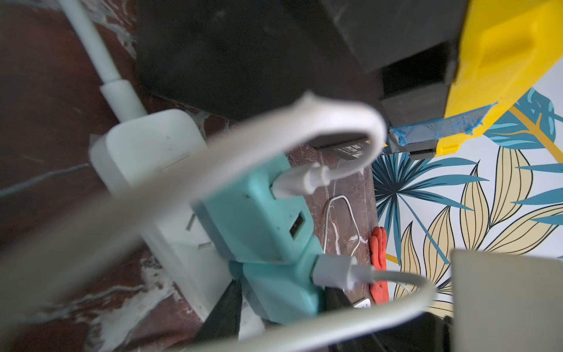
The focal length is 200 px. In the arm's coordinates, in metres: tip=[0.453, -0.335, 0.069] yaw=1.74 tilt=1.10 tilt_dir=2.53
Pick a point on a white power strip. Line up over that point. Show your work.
White power strip: pixel (145, 153)
Going straight down, the gripper lands at: (280, 286)
Error right in the image ≈ -0.053 m
Error up in the image ≈ 0.056 m
Image right, in the arm's axes = (cos(yaw), sin(yaw)) = (cos(1.74), sin(1.74)) = (-0.168, 0.986)
Image up, in the arm's axes = (-sin(yaw), cos(yaw)) = (-0.986, -0.168)
Move = error right * image right + error up * image up = -0.053 * (-0.168, 0.986) + 0.056 * (-0.986, -0.168) = (-0.046, -0.062) m
New position = tip + move = (0.453, -0.335) + (-0.046, -0.062) = (0.407, -0.397) m
Distance to move = sqrt((-0.046)^2 + (-0.062)^2) = 0.077 m
Lined up before moving (within 0.02 m)? 0.077 >= 0.02, so no
